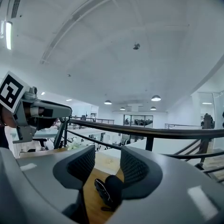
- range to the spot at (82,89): 4.24 meters
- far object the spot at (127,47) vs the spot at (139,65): The spot at (139,65)
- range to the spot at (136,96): 4.79 meters
